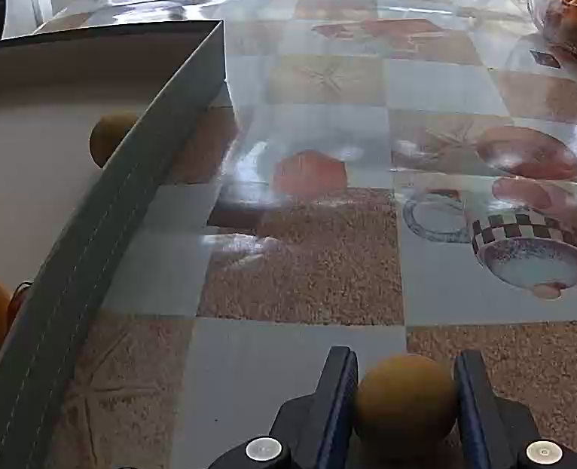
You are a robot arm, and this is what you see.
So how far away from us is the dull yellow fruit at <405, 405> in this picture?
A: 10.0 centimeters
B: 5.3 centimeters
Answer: A: 10.0 centimeters
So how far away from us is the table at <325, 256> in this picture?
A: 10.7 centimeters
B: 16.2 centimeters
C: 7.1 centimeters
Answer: B: 16.2 centimeters
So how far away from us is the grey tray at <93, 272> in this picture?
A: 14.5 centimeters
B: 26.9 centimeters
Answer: A: 14.5 centimeters
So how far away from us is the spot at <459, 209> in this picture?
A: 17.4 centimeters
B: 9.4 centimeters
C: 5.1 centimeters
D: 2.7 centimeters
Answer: A: 17.4 centimeters
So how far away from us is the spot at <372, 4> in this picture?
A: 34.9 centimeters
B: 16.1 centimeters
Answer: A: 34.9 centimeters
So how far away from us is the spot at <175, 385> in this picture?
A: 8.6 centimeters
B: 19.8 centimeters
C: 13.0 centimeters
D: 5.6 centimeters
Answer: C: 13.0 centimeters
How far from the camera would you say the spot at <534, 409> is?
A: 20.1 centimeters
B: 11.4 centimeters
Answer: B: 11.4 centimeters
